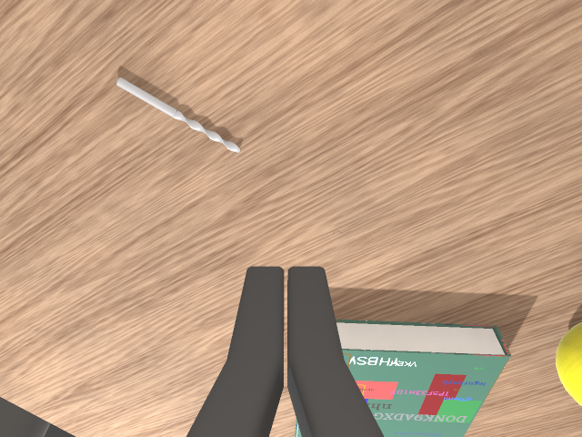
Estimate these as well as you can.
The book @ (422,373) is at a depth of 24.9 cm.
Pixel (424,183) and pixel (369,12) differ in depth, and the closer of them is pixel (369,12).
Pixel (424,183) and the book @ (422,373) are 12.4 cm apart.
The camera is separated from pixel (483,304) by 24.6 cm.
